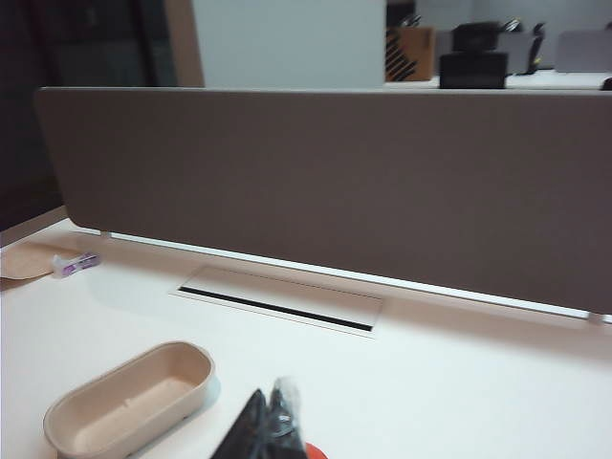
I want to know how far the spot at (x=515, y=397) is from the camera. (in centimeters) Round it. -> 54 centimetres from the camera.
What distance separates the spot at (x=295, y=95) from the camera in centimeters? Round it. -> Maybe 68 centimetres.
Camera-to-spot at (x=97, y=303) range in centimeters? Round it. -> About 78 centimetres from the camera.
